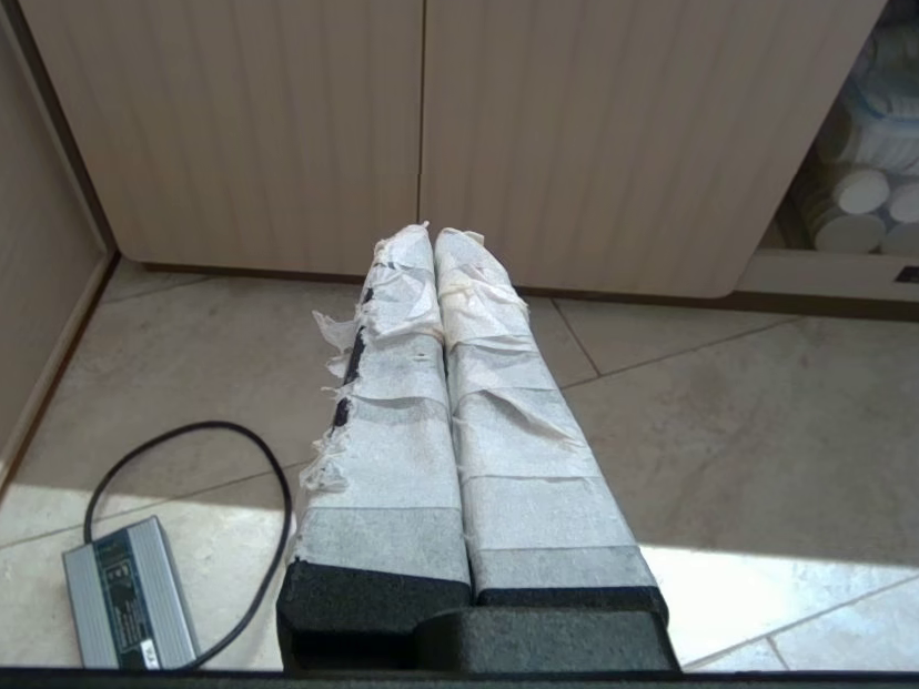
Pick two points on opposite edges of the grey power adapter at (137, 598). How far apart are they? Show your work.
Physical size ≈ 10.8 cm
Edges: (73, 613), (181, 588)
Apparent size = √((181 - 73)² + (613 - 588)²) = 111 px
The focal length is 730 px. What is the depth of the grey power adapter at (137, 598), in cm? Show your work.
Depth = focal length · physical size / apparent size = 730 · 10.8 / 111 = 71.0 cm
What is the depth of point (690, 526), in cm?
83.2
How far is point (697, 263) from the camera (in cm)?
94.0
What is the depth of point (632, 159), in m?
0.828
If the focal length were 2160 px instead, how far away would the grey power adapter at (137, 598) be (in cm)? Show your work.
Depth = focal length · physical size / apparent size = 2160 · 10.8 / 111 = 210.2 cm
